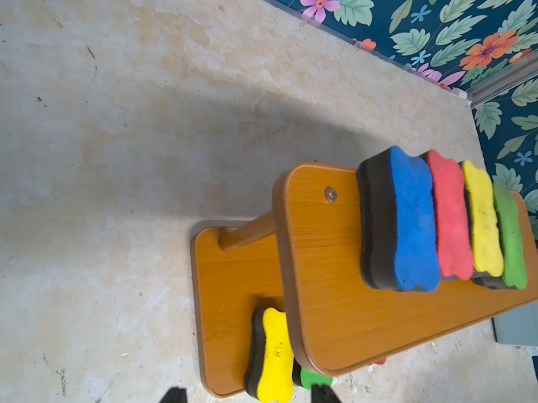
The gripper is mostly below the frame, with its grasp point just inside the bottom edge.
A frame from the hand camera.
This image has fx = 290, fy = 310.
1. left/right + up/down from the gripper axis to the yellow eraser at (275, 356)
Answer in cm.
1.8cm right and 10.9cm down
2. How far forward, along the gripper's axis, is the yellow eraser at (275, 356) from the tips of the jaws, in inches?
4.5in
